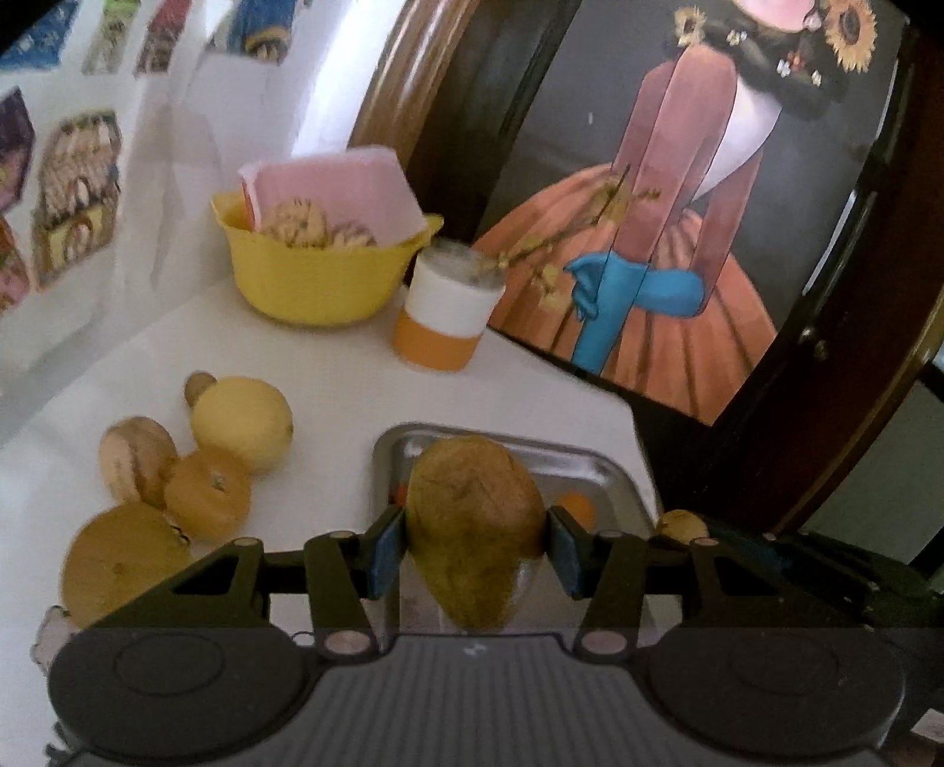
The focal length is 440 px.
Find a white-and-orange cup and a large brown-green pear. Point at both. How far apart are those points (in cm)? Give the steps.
White-and-orange cup: at (443, 307), depth ≈ 36.0 cm
Large brown-green pear: at (475, 525), depth ≈ 12.1 cm
Difference in the image plane ≈ 12.1 cm
Depth difference = 36.0 - 12.1 = 23.9 cm
Total distance = √(difference in the image plane² + depth difference²) = √(12.1² + 23.9²) = 26.8 cm
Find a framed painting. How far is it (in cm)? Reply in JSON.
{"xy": [679, 236], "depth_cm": 62.7}
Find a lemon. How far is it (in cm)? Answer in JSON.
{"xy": [242, 422], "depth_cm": 20.7}
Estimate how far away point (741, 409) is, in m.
0.791
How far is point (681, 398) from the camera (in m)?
0.794
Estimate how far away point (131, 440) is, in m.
0.168
